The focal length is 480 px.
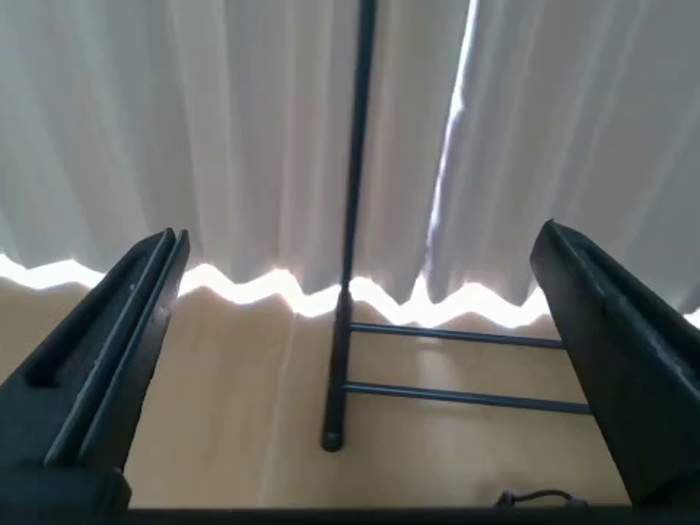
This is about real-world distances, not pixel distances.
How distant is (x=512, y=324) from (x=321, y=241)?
1.544 feet

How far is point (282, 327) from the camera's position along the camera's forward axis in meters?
1.07

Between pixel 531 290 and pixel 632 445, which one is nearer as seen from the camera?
pixel 632 445

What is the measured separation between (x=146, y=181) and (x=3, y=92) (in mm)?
298

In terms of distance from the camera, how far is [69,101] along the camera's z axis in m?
0.87

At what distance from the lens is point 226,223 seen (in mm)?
1027

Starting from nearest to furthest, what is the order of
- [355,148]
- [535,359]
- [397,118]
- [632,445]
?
[632,445], [355,148], [397,118], [535,359]

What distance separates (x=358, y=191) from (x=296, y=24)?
0.30 m

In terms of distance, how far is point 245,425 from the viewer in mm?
883

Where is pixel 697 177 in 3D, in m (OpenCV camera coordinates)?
(0.648, -0.160, 0.930)

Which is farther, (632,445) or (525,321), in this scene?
(525,321)

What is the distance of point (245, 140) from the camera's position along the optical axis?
2.949 ft

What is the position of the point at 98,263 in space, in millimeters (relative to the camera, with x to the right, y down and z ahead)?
(-611, 0, 1132)

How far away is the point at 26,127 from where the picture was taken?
91.1 cm

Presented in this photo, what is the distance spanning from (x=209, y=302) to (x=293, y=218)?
0.29 metres

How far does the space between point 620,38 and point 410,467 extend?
77.7 cm

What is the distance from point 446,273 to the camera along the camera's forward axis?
106.6 centimetres

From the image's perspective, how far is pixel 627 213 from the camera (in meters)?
0.96

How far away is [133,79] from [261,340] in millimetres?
569

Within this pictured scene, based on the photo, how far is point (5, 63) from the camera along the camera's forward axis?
32.78 inches

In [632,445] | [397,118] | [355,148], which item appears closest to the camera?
[632,445]

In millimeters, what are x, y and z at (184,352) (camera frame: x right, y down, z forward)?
(-352, 189, 1002)

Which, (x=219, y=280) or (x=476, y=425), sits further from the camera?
(x=219, y=280)
